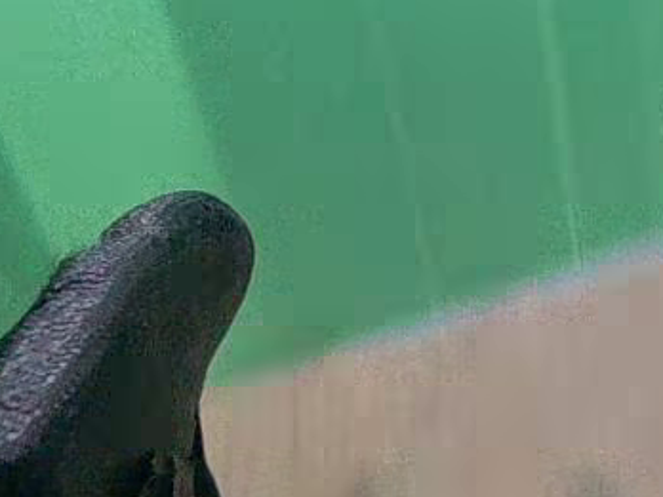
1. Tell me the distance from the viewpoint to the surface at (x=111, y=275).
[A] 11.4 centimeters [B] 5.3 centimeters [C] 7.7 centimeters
C
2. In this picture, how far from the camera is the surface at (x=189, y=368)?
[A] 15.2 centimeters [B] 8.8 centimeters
B
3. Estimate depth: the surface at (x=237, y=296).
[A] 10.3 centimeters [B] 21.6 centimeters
A
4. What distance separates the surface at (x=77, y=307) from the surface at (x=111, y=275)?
0.6 centimeters.
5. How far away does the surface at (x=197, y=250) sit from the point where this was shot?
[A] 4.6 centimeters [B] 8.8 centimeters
B
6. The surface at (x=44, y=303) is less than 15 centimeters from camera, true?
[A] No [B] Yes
B
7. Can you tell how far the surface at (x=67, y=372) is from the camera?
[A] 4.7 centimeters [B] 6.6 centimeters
B
